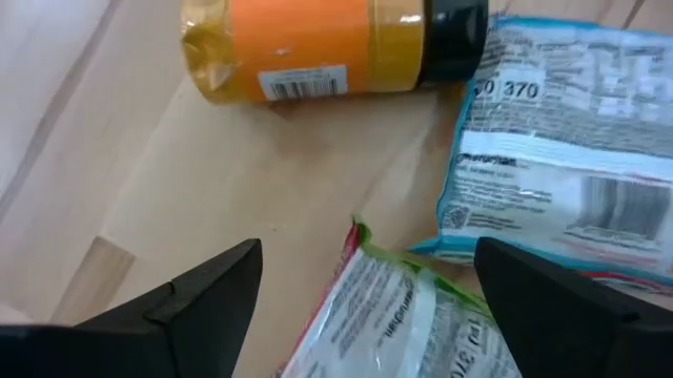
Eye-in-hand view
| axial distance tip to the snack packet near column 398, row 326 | 0.6 cm |
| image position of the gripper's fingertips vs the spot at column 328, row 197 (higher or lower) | lower |
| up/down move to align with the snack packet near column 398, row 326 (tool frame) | down by 3.5 cm |
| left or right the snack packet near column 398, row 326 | right |
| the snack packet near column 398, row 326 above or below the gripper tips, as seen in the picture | below |
